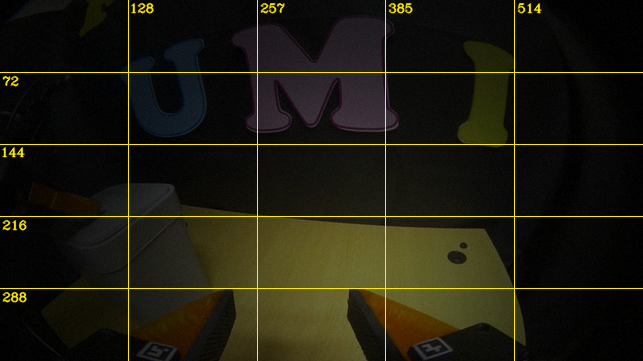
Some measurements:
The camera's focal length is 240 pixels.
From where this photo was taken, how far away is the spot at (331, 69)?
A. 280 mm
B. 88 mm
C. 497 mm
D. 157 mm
C
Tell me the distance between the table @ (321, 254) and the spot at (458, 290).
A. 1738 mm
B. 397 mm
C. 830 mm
B
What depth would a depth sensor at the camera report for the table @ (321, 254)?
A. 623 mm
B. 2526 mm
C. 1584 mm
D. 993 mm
A
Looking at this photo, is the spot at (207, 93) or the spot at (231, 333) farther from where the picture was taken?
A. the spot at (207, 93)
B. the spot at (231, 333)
A
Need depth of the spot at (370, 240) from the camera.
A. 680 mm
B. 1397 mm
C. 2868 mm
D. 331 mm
A
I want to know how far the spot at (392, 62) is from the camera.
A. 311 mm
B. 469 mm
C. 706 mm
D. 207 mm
B
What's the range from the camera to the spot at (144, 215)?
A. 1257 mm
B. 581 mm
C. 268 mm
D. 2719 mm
C
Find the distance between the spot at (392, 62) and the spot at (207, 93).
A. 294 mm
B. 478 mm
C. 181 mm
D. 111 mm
B
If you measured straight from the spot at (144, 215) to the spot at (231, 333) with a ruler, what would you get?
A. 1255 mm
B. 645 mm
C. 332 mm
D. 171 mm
C
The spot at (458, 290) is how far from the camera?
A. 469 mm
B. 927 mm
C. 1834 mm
A
